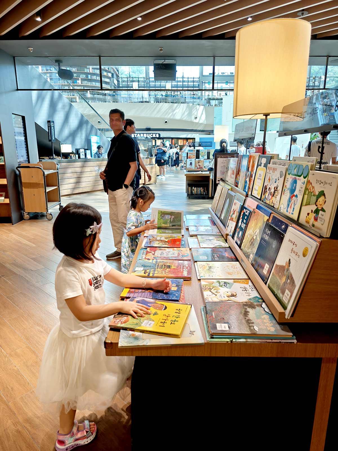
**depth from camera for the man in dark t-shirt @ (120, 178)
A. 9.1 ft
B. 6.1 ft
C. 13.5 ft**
C

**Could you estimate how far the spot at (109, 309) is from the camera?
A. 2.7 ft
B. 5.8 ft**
B

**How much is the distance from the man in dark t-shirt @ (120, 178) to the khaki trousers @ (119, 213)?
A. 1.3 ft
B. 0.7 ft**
A

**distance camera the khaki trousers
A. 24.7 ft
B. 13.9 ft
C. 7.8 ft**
B

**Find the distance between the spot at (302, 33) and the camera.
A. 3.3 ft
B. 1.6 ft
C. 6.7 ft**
C

